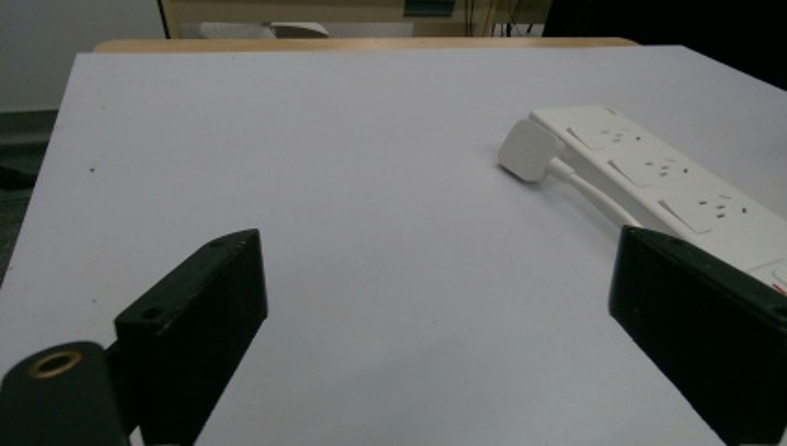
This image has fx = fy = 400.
need width of the plug located at (528, 149)
No need to be exact. 33 millimeters
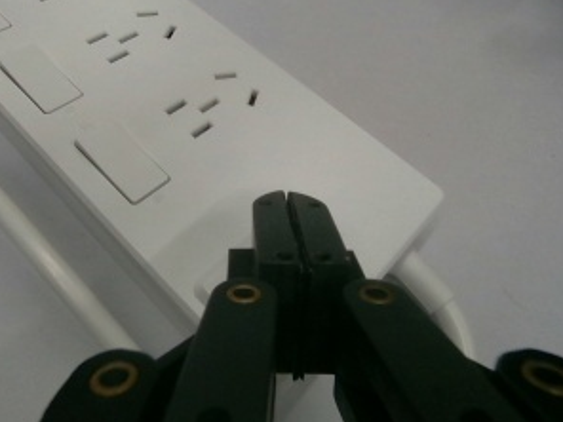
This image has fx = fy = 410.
need width of the white rectangular rocker switch located at (118, 162)
No need to be exact. 14 millimeters
